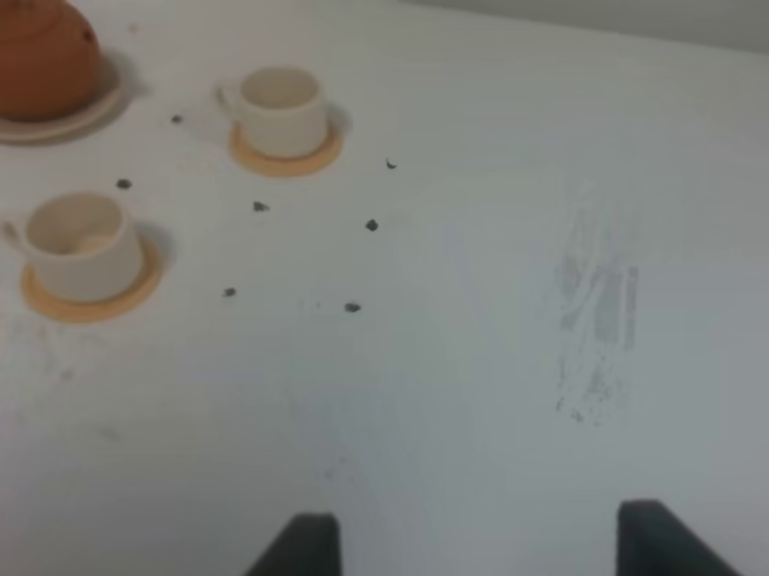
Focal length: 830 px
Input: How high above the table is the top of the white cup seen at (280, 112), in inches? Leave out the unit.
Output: 1.7
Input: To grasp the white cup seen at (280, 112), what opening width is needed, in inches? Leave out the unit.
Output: 2.2
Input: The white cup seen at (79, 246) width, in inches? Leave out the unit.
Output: 2.1
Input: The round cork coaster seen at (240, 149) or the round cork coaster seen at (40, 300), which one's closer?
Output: round cork coaster seen at (40, 300)
